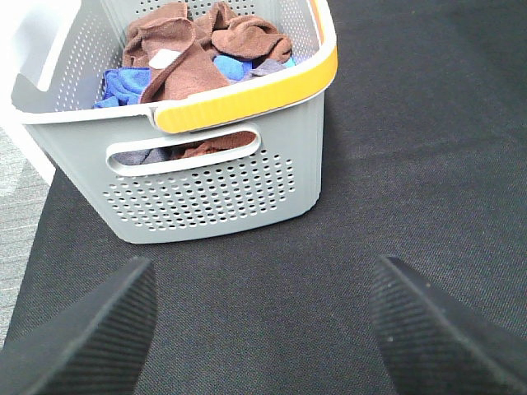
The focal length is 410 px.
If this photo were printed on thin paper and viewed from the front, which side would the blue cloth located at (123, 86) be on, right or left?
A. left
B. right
A
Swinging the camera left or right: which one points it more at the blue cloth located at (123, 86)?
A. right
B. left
B
